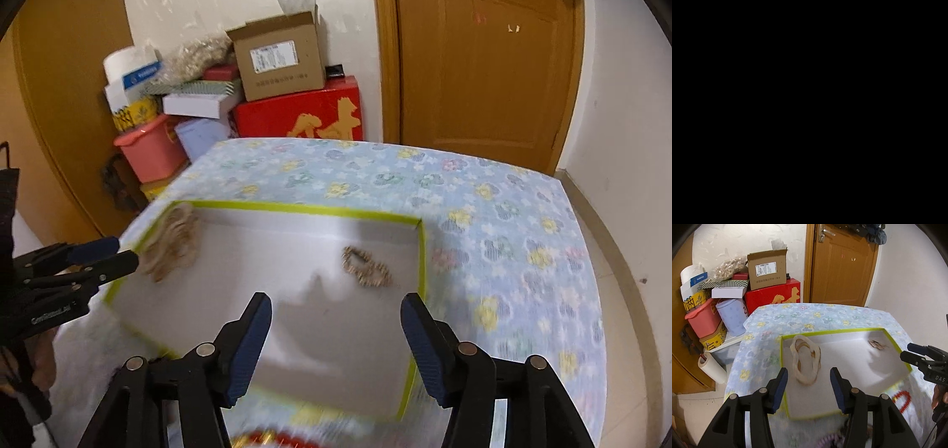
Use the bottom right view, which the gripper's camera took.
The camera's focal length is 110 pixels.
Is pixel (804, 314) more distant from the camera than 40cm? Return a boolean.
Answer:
False
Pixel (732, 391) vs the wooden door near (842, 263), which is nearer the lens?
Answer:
Pixel (732, 391)
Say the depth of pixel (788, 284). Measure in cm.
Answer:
62.9cm
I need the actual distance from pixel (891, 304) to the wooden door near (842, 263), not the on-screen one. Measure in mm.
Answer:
774mm
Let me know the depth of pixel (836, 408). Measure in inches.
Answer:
5.5in
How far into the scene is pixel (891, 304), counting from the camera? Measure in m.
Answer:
0.949m
